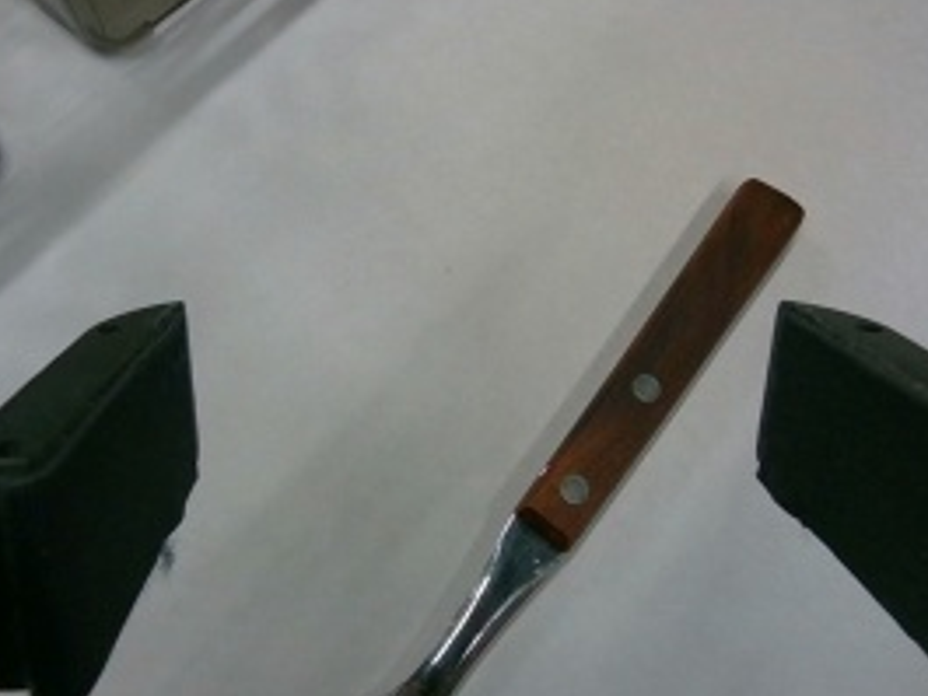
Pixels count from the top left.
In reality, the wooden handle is 0.6 inches wide.
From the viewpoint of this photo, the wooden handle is 6.9 inches away.
